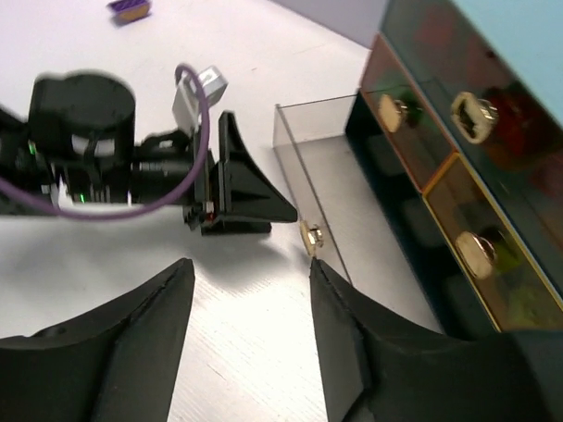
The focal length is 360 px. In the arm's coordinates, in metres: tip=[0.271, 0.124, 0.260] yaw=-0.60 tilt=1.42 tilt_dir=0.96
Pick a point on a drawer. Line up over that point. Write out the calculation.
Drawer: pixel (519, 301)
Going straight down, the gripper lands at: (245, 369)
Offset right in the picture: about 0.210 m
Offset up in the picture: about 0.032 m
Picture right, in the arm's axes = (cos(yaw), sin(yaw)) = (cos(-0.60), sin(-0.60)) = (0.825, -0.565)
Picture up, in the arm's axes = (-sin(yaw), cos(yaw)) = (0.565, 0.825)
Move = offset right * picture right + offset up * picture up = 0.210 * (0.825, -0.565) + 0.032 * (0.565, 0.825) = (0.191, -0.092) m
New position = tip + move = (0.271, 0.124) + (0.191, -0.092) = (0.462, 0.032) m
Distance to move = sqrt(0.191^2 + (-0.092)^2) = 0.212 m
Lined up to begin with (within 0.02 m)? 0.212 >= 0.02, so no
